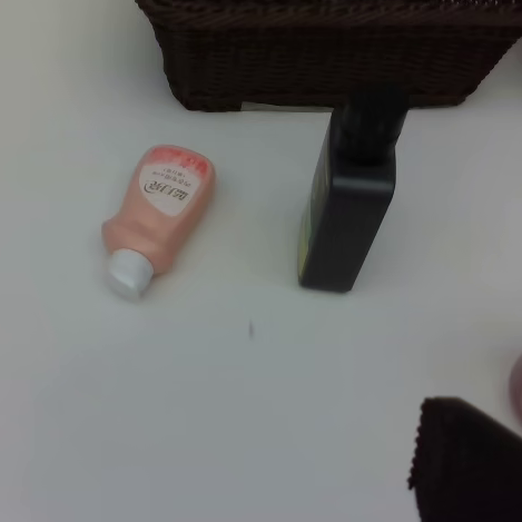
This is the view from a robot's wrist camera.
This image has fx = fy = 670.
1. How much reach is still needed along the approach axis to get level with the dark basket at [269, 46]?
39 cm
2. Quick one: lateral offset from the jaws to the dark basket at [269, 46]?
right 6 cm
